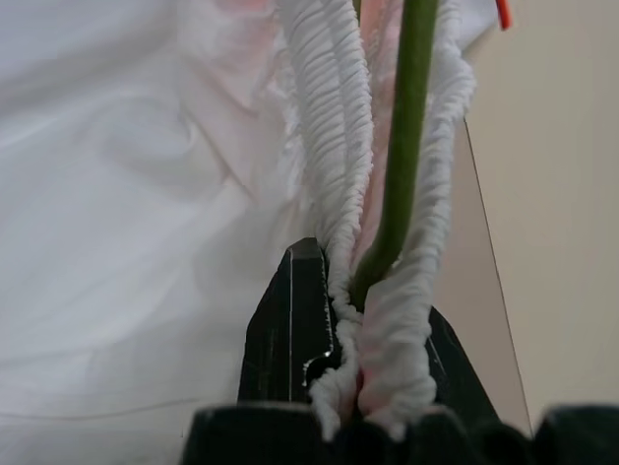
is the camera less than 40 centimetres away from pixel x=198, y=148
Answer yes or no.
Yes
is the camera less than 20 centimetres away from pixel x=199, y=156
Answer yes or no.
Yes
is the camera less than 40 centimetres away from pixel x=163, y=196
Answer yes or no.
Yes
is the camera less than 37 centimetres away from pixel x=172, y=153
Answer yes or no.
Yes
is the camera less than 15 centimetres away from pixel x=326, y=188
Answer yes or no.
Yes
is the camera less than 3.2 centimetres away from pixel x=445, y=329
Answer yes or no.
No
